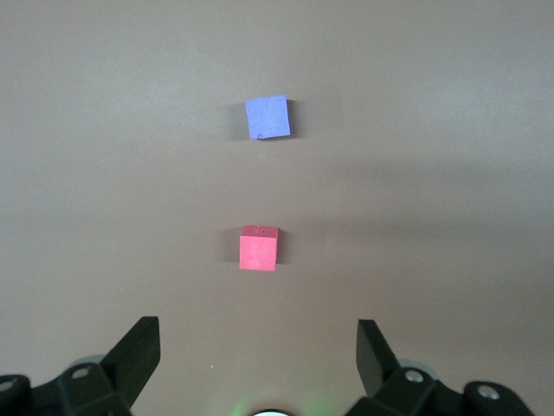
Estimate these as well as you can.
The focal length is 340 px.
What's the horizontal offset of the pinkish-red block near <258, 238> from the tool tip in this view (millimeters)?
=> 25 millimeters to the left
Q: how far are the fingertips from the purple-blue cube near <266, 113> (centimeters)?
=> 40.2 centimeters
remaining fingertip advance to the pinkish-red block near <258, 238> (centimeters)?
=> 38.7 centimeters
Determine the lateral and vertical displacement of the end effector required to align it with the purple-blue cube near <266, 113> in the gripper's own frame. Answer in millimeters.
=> 11 millimeters to the left, then 180 millimeters up
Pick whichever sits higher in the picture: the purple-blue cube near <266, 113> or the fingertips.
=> the purple-blue cube near <266, 113>
